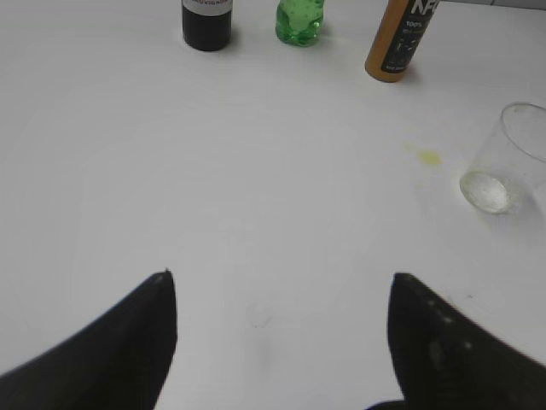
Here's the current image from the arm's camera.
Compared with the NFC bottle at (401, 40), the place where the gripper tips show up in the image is lower.
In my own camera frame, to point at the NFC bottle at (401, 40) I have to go up.
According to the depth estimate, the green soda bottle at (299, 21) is 19.7 inches from the camera.
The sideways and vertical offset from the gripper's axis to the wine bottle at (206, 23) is 3.2 inches left and 3.3 inches up.
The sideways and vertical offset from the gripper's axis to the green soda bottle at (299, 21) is 1.0 inches right and 3.4 inches up.
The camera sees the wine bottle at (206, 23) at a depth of 18.6 inches.
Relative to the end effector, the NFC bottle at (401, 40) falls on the right.
